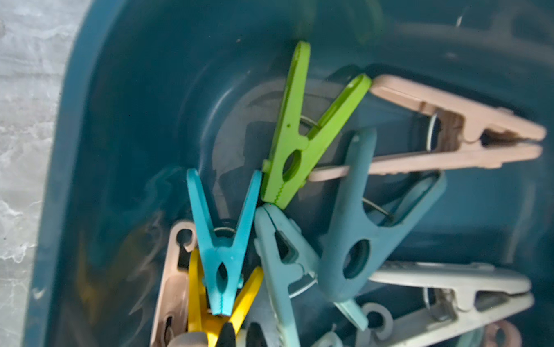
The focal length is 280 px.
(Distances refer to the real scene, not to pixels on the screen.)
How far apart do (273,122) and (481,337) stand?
0.370ft

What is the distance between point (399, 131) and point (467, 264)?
5.5cm

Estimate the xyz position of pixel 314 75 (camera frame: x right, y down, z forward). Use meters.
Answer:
(0.013, -0.035, 0.111)

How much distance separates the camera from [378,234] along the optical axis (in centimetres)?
9.8

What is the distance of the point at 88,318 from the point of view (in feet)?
0.237

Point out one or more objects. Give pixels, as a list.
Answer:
- blue bin (120, 69)

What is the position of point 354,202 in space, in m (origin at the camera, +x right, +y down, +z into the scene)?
(0.026, 0.009, 0.099)

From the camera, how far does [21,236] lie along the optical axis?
118mm

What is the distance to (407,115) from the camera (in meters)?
0.115

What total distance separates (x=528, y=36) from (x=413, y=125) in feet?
0.122

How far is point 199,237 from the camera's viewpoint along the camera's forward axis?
105 millimetres

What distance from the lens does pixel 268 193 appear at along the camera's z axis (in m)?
0.107

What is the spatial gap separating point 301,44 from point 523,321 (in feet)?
0.418

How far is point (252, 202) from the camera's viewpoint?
4.21 inches

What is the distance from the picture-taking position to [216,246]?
107 millimetres
